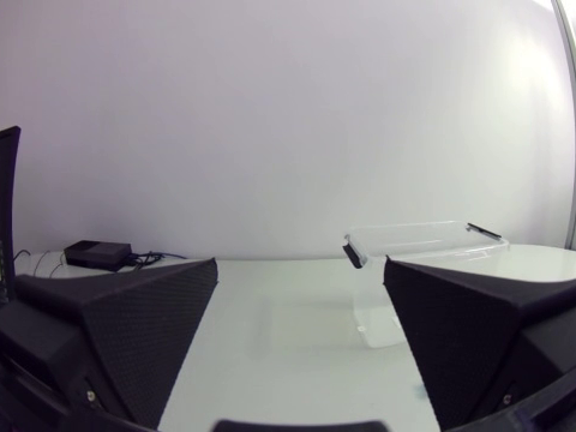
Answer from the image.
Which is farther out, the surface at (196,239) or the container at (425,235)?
the surface at (196,239)

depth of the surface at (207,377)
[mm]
354 millimetres

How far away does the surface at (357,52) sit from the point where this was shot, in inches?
27.5 inches

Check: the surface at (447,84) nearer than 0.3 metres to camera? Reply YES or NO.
NO

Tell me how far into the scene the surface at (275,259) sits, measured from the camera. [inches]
33.4 inches

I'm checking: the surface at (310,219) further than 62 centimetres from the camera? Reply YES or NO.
YES

